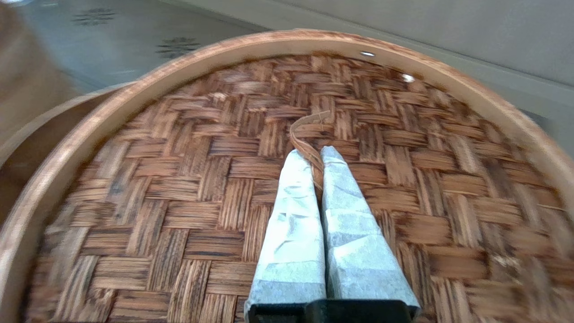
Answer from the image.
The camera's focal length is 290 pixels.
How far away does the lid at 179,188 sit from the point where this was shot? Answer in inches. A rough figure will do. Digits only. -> 6
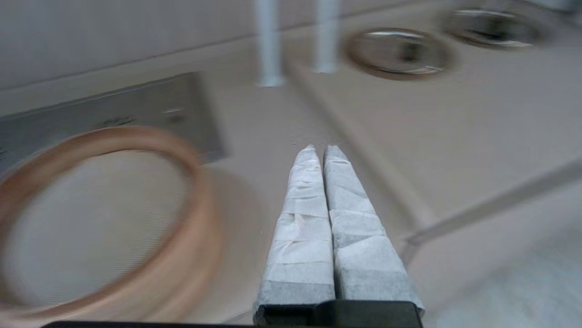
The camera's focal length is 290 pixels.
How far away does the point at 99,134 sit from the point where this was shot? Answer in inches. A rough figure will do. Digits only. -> 17
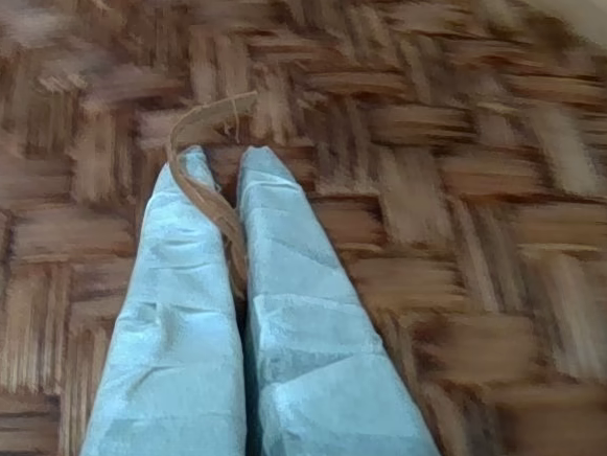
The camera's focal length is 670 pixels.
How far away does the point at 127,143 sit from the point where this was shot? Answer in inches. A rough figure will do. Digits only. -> 6
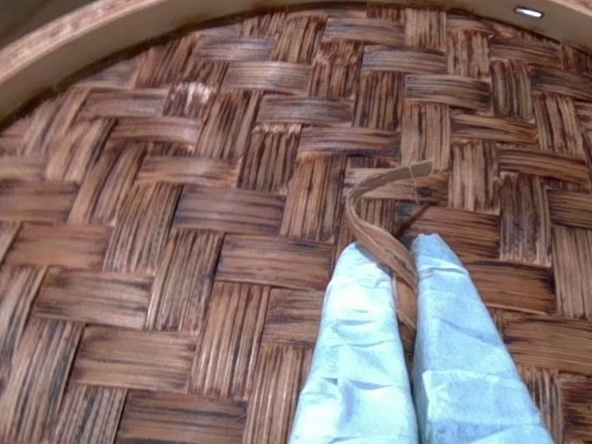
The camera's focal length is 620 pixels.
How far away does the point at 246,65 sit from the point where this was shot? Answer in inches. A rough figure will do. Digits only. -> 7
